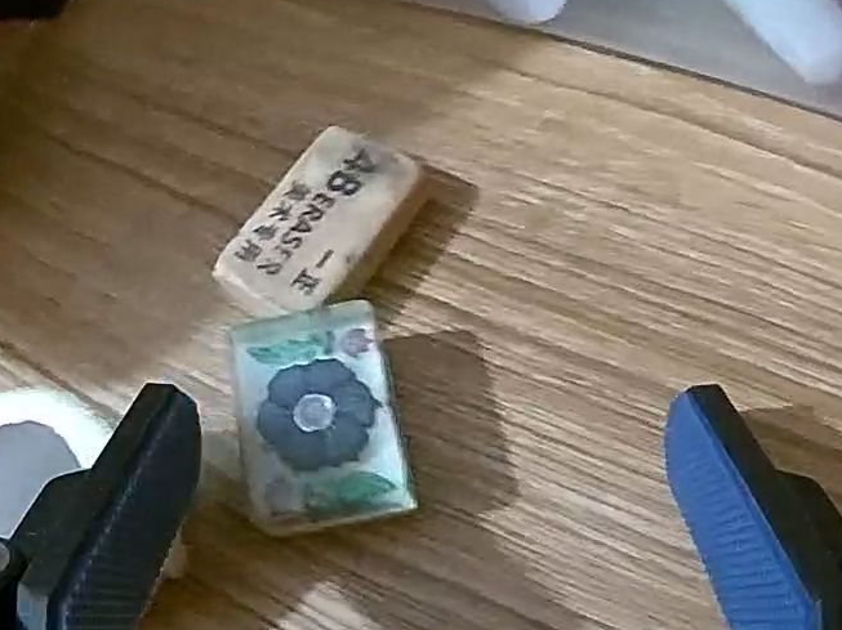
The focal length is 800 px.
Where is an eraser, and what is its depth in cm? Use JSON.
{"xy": [321, 215], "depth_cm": 14.6}
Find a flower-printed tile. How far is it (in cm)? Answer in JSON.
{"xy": [321, 428], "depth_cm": 12.0}
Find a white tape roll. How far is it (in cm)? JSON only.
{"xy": [5, 479], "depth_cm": 10.6}
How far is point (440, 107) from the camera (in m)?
0.174
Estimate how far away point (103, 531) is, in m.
0.075
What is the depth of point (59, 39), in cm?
20.3
